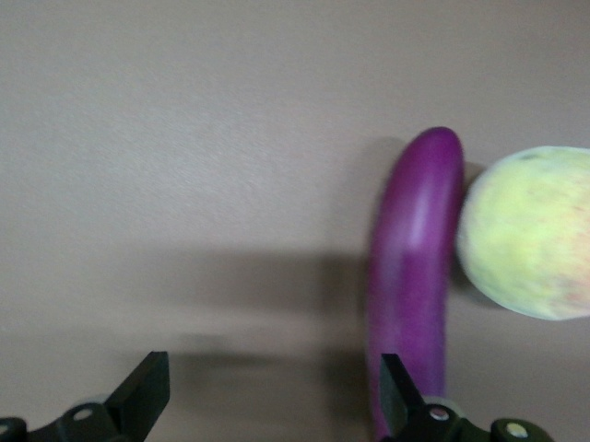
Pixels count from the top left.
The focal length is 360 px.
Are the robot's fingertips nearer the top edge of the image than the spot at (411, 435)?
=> Yes.
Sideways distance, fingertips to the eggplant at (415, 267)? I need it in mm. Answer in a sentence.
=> Laterally, the eggplant at (415, 267) lies away from the gripper tips by 64 mm right.
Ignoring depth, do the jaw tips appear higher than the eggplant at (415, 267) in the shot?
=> No.
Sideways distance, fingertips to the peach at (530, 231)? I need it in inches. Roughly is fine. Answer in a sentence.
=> The sideways correction needed to align the end effector with the peach at (530, 231) is 4 in right.
